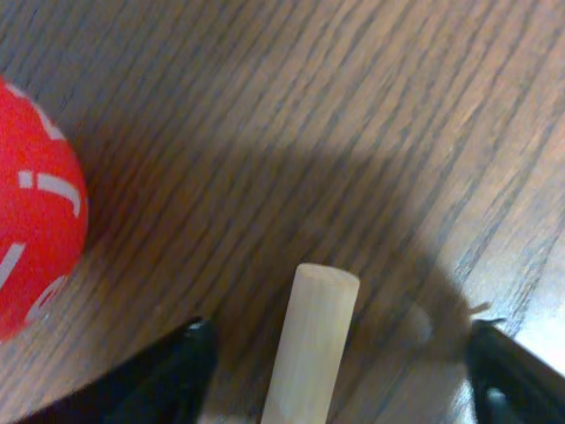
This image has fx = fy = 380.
the red lettered ball at (25, 189) alignment move from the gripper axis - Left 53 mm, then up 48 mm.
